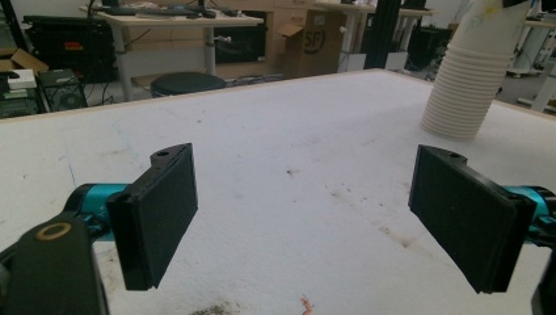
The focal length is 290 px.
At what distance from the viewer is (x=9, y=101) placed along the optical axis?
44.07 inches

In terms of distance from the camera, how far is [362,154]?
1.062 feet

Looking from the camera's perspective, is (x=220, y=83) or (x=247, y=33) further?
(x=247, y=33)

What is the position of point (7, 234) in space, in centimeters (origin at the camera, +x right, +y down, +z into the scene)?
(-18.1, 5.2, 18.9)

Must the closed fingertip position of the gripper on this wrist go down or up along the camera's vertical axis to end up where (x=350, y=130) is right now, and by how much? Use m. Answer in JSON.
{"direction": "up", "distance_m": 0.043}

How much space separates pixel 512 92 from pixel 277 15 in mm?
2658

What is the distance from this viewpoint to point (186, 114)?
0.384 meters

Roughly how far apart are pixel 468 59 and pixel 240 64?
2.648 m

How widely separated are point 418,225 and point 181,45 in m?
2.194

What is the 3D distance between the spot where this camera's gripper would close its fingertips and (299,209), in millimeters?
125

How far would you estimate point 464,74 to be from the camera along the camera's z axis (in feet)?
1.119

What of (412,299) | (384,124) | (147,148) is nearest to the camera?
(412,299)

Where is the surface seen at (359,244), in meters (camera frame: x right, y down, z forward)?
(0.059, 0.063, 0.205)

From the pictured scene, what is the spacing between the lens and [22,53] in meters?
2.115

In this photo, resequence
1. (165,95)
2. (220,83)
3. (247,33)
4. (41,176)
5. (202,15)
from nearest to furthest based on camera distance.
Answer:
(41,176) → (165,95) → (220,83) → (202,15) → (247,33)

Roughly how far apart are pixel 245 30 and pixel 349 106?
2.541 metres

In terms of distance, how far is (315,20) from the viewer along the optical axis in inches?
97.82

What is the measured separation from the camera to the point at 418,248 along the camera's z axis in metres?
0.205

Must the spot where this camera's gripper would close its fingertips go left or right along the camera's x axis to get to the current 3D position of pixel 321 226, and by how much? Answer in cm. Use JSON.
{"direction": "right", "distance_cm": 2.4}

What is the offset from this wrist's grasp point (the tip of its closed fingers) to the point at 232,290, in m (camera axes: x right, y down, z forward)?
(-0.036, 0.071, 0.052)

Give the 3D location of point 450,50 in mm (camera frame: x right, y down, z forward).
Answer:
(216, -134, 355)

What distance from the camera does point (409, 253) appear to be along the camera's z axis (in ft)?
0.656

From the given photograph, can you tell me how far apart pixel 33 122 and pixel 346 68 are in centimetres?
227.2

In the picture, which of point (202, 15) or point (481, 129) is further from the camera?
point (202, 15)

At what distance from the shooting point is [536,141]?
1.299ft

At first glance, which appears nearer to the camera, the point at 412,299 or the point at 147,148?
the point at 412,299

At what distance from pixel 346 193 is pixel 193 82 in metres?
1.124
